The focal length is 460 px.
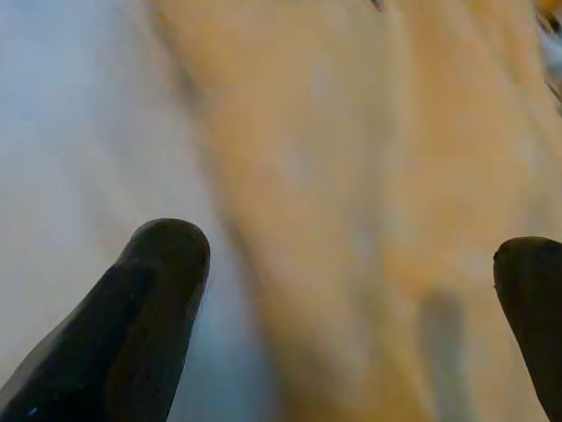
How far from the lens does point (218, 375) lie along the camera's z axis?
112 mm

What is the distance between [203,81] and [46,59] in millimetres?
48

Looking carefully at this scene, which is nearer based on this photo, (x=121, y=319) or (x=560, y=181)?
(x=121, y=319)

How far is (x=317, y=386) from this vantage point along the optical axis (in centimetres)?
11.4

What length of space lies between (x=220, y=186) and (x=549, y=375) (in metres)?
0.092

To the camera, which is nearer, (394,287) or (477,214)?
(394,287)

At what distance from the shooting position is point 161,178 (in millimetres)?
134

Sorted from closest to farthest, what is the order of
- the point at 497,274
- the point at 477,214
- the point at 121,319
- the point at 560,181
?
the point at 121,319 < the point at 497,274 < the point at 477,214 < the point at 560,181

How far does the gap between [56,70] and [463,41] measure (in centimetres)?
16.4

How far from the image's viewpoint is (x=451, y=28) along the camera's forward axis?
0.664 feet

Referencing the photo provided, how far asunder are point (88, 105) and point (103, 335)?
9.6cm

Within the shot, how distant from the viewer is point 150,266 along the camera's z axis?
80mm

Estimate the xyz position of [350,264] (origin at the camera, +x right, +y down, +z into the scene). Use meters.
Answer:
(0.019, 0.015, 0.125)

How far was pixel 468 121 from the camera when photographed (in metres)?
0.172

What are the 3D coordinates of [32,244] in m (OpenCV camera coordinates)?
(-0.060, 0.008, 0.115)

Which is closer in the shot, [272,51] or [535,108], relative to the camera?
[272,51]

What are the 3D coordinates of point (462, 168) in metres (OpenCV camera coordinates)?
(0.065, -0.015, 0.159)

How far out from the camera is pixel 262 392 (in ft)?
0.369

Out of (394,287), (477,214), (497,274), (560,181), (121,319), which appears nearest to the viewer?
(121,319)

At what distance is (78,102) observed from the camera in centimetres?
14.0

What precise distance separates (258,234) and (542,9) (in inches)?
9.57

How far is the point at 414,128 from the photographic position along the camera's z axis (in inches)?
6.22

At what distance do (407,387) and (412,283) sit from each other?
2.8 cm
